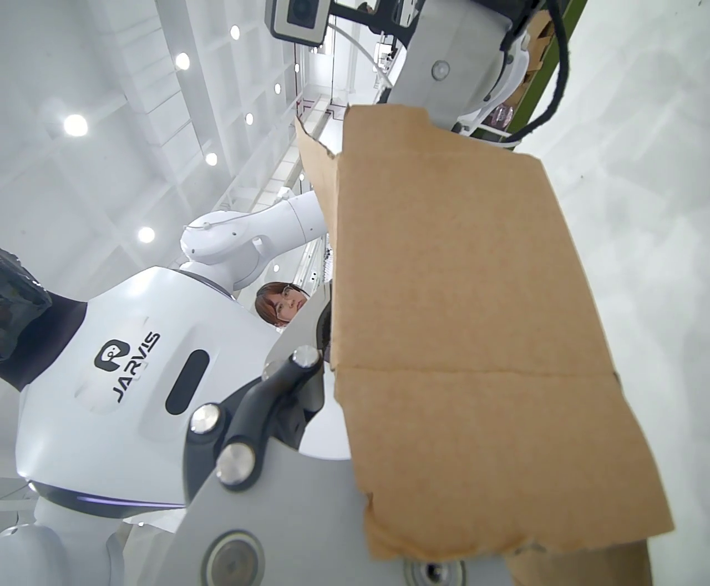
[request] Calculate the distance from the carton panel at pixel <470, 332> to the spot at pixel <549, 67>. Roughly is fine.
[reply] 0.9 meters
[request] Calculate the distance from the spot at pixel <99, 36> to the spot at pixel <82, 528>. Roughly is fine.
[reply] 5.2 meters
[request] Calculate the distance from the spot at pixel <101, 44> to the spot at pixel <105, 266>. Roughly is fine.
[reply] 2.9 meters
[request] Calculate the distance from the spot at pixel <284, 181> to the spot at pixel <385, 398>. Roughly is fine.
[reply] 6.7 meters
